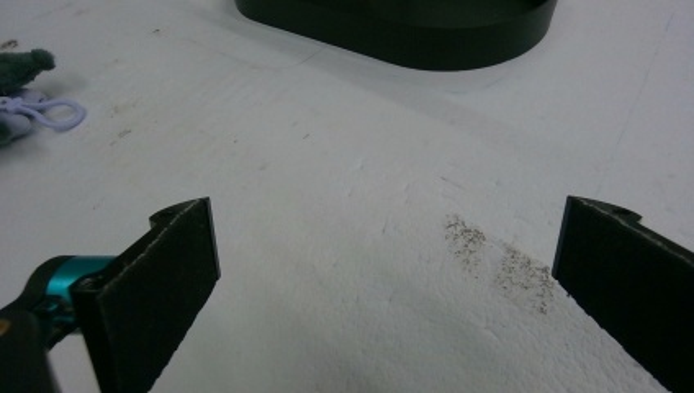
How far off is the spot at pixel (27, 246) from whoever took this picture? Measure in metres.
0.19 m
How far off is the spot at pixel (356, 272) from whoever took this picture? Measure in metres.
0.15 m
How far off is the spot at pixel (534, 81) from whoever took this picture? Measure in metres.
0.22 m
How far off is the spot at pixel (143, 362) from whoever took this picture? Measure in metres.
0.06 m
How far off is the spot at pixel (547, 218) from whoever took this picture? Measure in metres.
0.16 m
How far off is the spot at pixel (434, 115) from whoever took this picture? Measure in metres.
0.21 m
